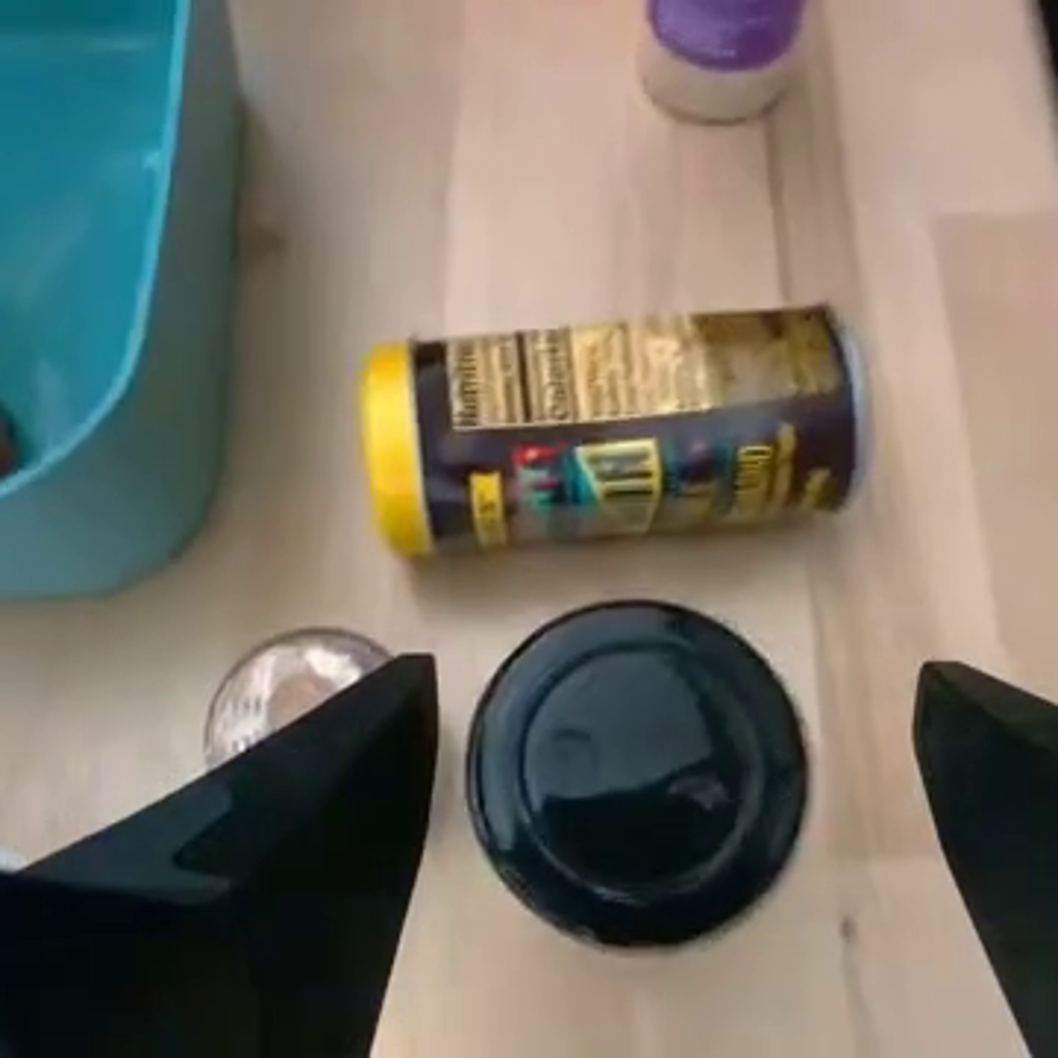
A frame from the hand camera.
the yellow-lidded jar seen at (612,433) size along longest axis (m):
0.104
width of the yellow-lidded jar seen at (612,433) in scene (m):
0.047
the yellow-lidded jar seen at (612,433)–the dark-capped jar seen at (642,771) distance (m):
0.097
